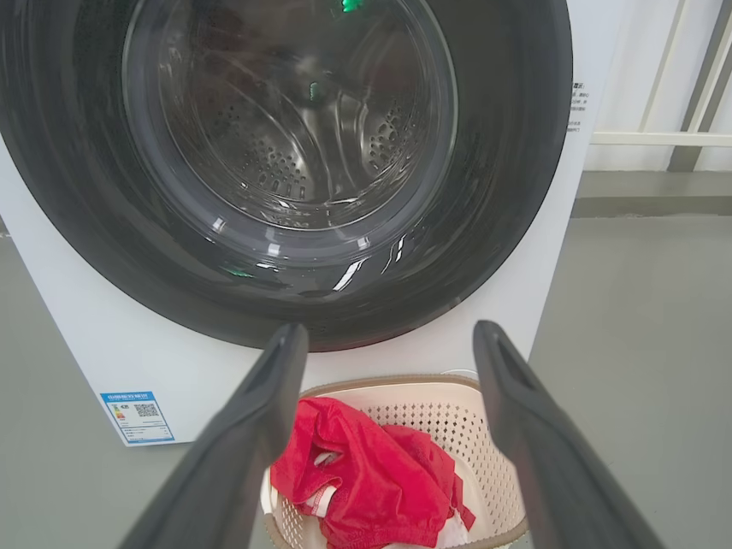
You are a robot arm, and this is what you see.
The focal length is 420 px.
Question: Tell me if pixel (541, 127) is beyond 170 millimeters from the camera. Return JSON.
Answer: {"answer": true}

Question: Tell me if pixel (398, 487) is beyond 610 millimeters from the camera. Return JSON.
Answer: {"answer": false}

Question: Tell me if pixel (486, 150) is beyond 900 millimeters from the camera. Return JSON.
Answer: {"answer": false}

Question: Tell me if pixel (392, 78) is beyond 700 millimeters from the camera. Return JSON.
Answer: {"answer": false}

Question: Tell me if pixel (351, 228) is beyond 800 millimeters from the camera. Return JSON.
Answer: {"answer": false}

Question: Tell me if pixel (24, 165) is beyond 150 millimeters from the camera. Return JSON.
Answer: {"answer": true}

